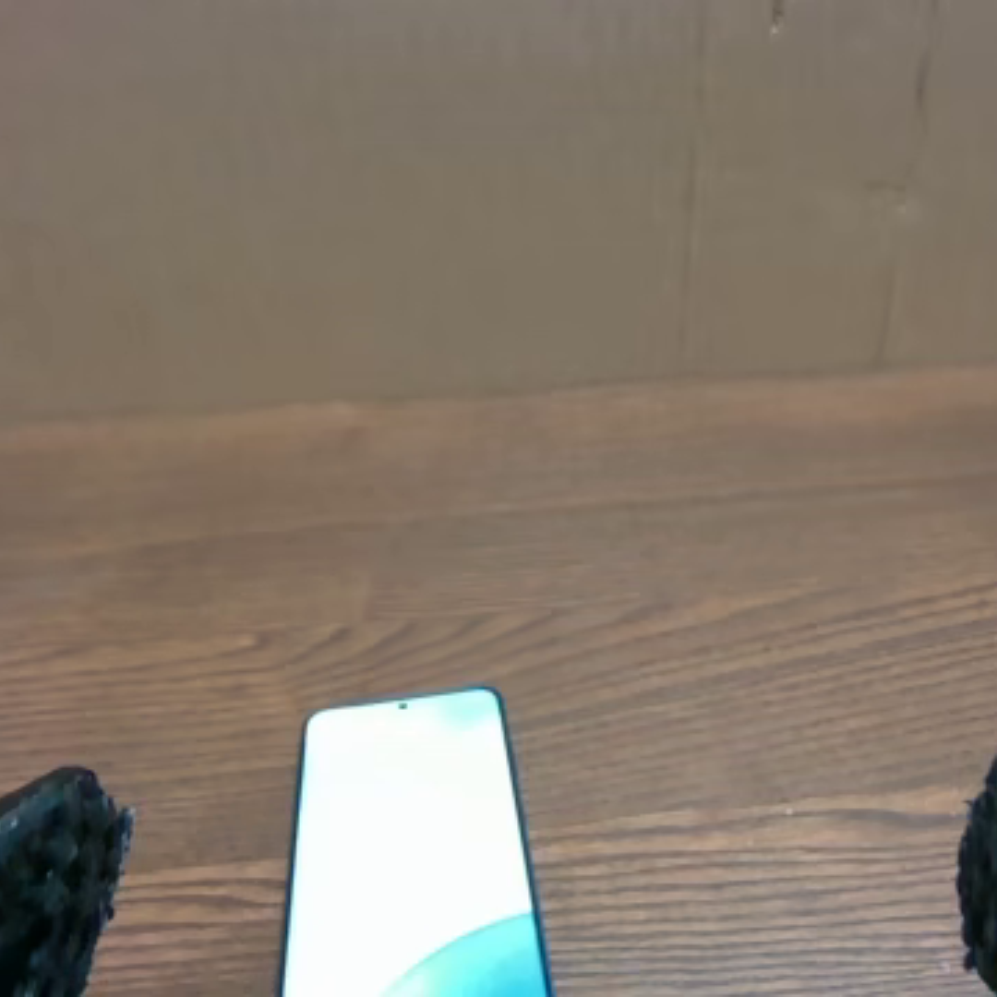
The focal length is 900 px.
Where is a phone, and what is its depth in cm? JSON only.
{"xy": [414, 909], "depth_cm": 27.0}
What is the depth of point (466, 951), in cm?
25.8
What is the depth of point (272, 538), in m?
0.473
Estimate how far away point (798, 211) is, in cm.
59.4
